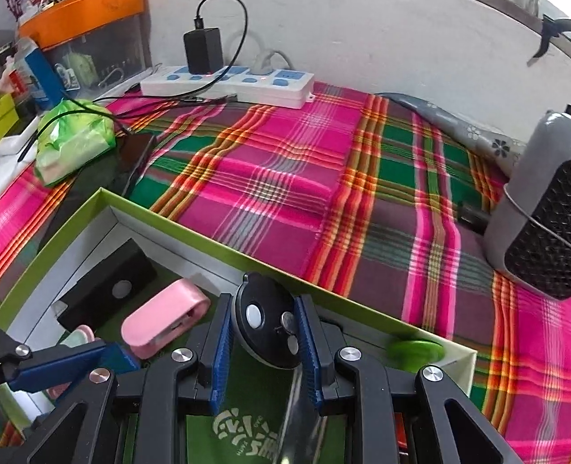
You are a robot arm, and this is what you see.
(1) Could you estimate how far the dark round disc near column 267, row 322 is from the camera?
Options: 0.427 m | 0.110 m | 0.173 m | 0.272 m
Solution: 0.110 m
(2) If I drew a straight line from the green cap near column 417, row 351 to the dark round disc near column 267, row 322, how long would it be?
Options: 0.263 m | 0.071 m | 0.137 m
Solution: 0.071 m
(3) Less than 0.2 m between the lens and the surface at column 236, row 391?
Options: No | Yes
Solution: Yes
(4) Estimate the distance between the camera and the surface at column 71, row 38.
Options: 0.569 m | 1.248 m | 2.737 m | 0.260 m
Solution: 0.260 m
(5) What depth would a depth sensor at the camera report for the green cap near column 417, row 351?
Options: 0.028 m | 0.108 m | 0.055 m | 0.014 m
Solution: 0.108 m
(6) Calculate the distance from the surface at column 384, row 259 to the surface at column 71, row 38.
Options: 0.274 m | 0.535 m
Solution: 0.535 m
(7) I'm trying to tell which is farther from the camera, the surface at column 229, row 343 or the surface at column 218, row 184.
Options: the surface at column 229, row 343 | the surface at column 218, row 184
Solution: the surface at column 218, row 184
